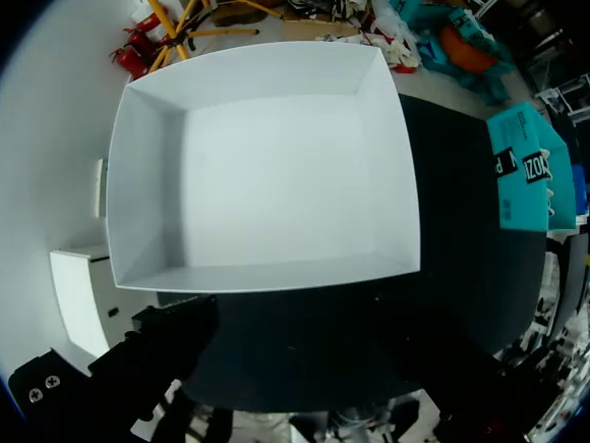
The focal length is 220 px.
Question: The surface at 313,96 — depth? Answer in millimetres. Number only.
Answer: 342

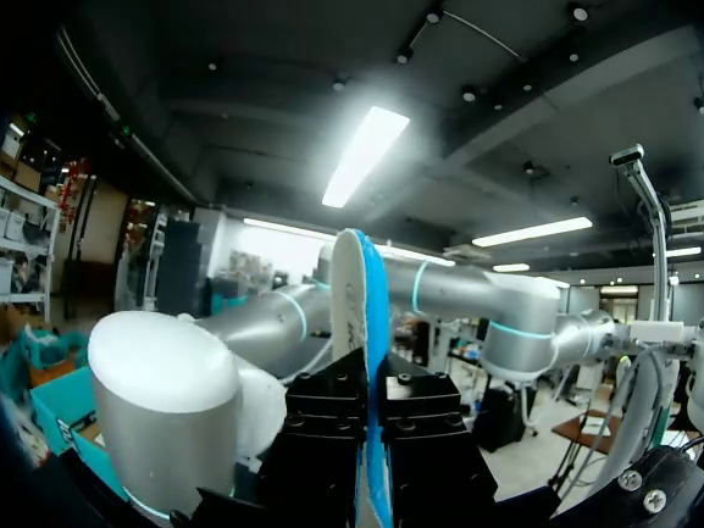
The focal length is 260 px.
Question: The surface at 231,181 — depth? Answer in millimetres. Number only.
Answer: 4553

